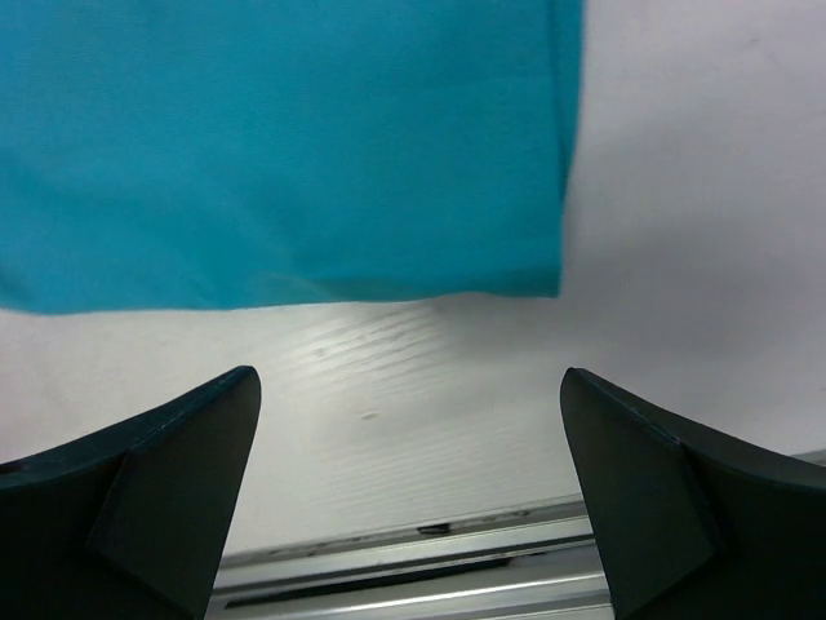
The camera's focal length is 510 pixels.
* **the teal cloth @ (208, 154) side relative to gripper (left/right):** left
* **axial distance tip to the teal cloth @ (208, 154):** 7.7cm
